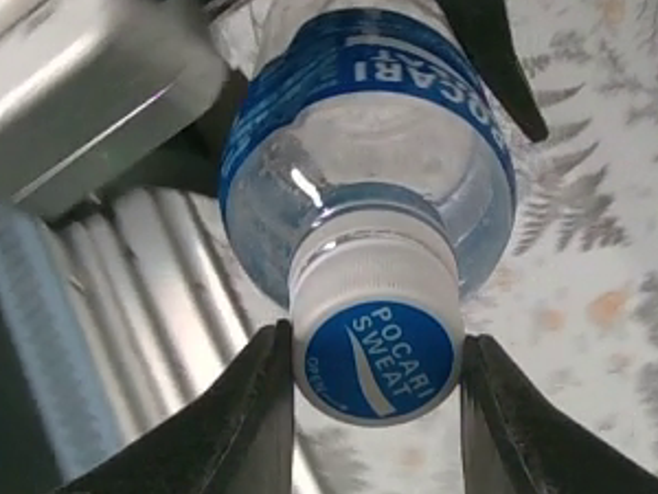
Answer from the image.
Using the wrist camera's axes, express the position of the white cap @ (376, 295) relative to the blue label @ (380, 358) as left/right, up/down and forward/back distances. Give it in mm.
=> left: 1, up: 10 and back: 3
Is the width of the white cap @ (376, 295) greater than 40 mm? Return a boolean.
=> false
Taking the blue-labelled bottle as the starting point, is the white cap @ (376, 295) up or down in the frame?
=> down
